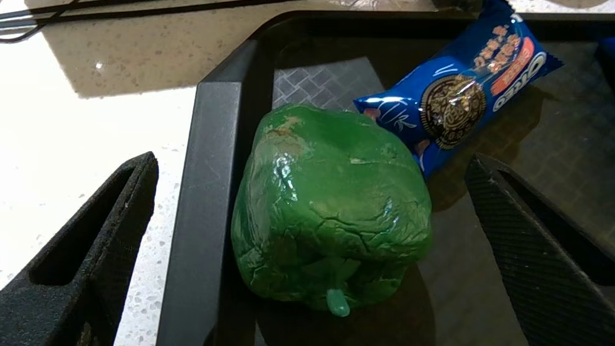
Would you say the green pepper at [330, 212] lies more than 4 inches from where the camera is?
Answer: yes
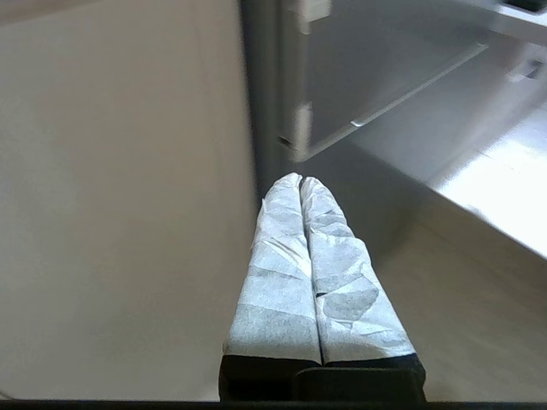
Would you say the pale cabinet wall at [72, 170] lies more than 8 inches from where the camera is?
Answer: yes
